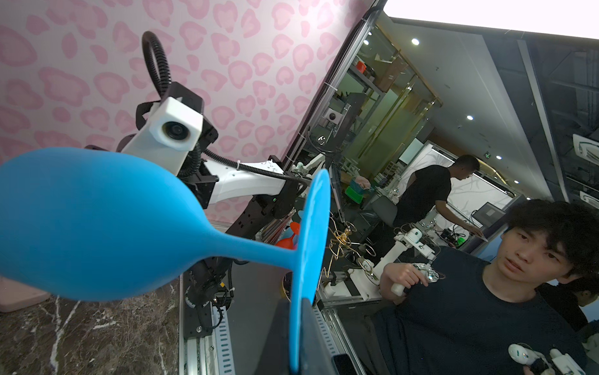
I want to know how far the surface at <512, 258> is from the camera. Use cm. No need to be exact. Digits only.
67
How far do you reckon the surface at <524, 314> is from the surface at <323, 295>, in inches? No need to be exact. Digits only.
24
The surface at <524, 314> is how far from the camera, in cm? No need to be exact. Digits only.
68
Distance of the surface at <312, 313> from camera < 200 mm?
yes
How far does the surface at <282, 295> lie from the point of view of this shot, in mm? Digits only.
798
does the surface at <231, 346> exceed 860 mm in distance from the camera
no
